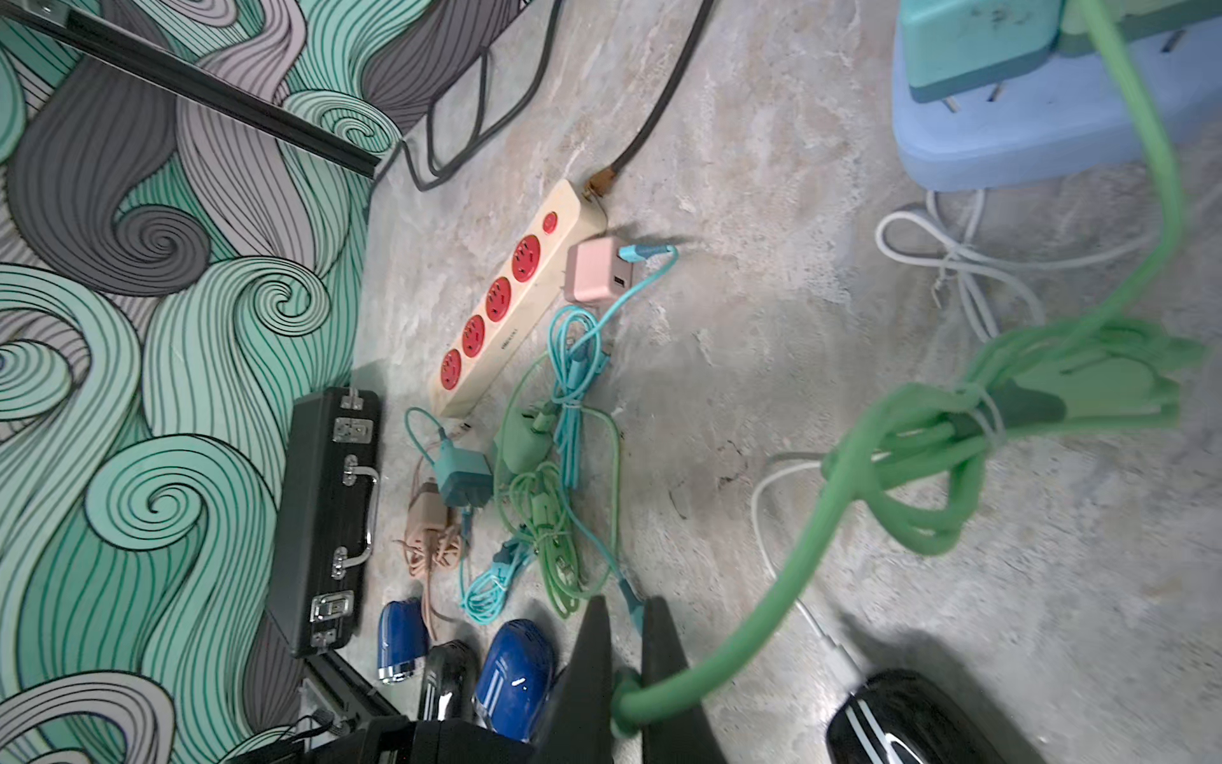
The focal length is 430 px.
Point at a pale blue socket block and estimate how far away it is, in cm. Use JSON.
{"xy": [1025, 132], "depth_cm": 15.7}
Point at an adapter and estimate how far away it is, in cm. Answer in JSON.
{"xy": [597, 271], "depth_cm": 30.2}
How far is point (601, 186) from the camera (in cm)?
32.9
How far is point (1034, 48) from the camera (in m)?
0.15
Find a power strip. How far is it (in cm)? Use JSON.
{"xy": [516, 291], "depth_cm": 35.9}
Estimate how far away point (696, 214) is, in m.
0.28
